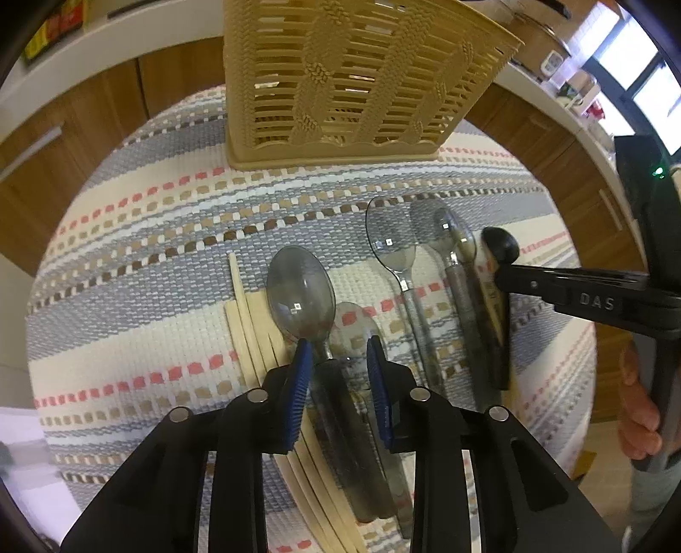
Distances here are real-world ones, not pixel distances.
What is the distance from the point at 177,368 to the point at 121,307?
0.175ft

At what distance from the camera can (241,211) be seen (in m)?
0.154

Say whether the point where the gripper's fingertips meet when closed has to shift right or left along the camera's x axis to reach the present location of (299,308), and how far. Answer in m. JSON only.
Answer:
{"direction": "left", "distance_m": 0.021}

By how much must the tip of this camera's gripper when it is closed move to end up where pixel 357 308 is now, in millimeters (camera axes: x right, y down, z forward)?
(10, -19, 22)

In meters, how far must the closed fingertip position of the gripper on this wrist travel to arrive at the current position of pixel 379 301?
0.043

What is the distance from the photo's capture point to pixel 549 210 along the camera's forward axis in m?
0.262

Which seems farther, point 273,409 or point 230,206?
point 230,206

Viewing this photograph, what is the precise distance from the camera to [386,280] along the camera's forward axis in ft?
0.535

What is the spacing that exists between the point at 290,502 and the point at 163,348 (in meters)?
0.111

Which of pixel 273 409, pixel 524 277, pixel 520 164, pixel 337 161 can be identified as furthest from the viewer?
pixel 520 164

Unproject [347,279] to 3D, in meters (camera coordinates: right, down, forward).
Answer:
(0.004, -0.002, 0.157)

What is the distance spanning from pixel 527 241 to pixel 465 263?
4.31 inches

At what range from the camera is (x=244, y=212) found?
15.4 cm

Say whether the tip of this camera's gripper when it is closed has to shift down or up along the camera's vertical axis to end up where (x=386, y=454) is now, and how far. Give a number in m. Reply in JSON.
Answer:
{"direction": "down", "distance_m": 0.065}

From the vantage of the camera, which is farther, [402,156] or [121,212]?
[402,156]

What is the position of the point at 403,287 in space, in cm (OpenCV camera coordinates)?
(4.0, 0.3, 16.4)

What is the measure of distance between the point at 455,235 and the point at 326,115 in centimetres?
13.0

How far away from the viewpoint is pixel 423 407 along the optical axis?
0.069 m

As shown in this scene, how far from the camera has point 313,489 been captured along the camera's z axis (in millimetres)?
111

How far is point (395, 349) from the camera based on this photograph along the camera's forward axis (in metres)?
0.150

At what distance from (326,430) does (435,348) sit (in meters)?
0.083

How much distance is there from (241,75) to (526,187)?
33.3 cm

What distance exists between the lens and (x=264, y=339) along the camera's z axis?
0.439 feet

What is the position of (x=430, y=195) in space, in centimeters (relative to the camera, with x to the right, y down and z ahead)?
(7.3, -7.1, 19.8)

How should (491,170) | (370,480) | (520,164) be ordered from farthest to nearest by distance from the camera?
(520,164), (491,170), (370,480)

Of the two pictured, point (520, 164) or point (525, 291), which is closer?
point (525, 291)

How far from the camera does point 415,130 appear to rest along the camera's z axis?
172mm
